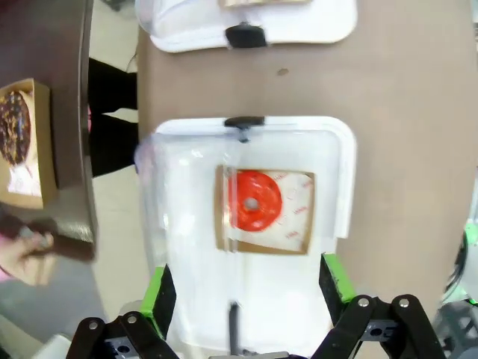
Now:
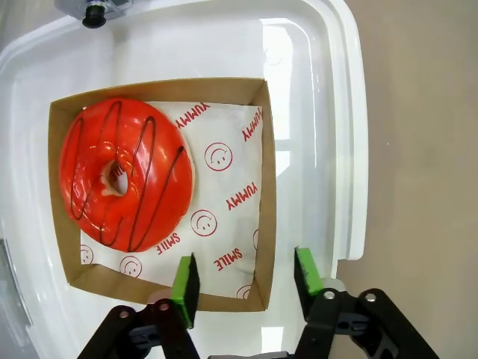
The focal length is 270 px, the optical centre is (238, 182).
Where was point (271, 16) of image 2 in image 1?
[318, 135]
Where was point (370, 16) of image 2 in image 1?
[365, 129]
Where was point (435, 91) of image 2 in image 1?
[392, 165]
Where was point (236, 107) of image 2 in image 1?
[300, 174]
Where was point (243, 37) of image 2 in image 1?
[305, 144]
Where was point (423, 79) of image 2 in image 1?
[387, 160]
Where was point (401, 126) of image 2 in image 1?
[371, 182]
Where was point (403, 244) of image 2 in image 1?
[368, 233]
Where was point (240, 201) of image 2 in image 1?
[299, 212]
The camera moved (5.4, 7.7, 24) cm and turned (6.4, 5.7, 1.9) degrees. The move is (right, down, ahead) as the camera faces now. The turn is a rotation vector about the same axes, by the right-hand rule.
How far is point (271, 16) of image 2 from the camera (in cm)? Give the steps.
Match in image 1: (318, 135)
Lens distortion: too large to triangulate
Depth by eye ≈ 14.9 cm
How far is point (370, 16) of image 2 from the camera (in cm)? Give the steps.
Match in image 1: (365, 129)
Lens distortion: too large to triangulate
Depth by eye ≈ 15.2 cm
